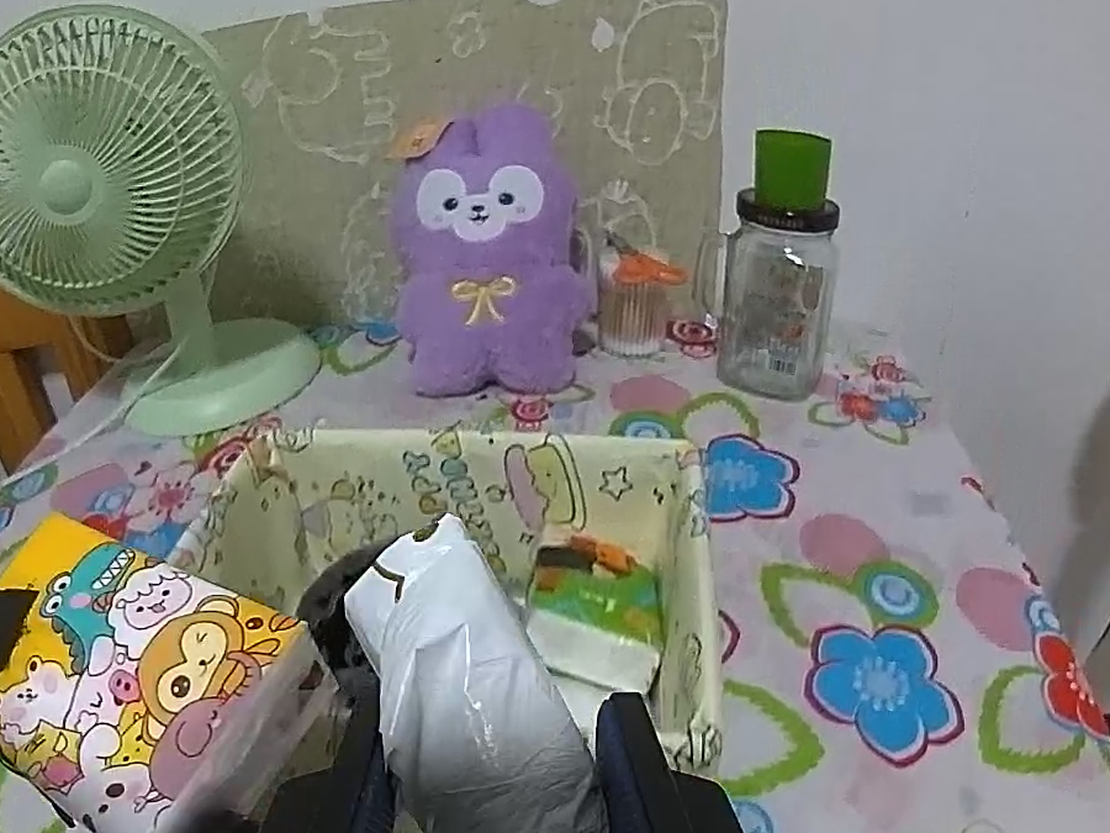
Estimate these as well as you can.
To end up at the small jar, does the green tissue pack have to move farther from the camera or closer to it?
Answer:
farther
with the green lid as reference, is the green tissue pack up or down in the image
Answer:
down
depth check: moving the white plastic-wrapped roll to the green fan, does it go closer to the camera or farther from it?
Answer:
farther
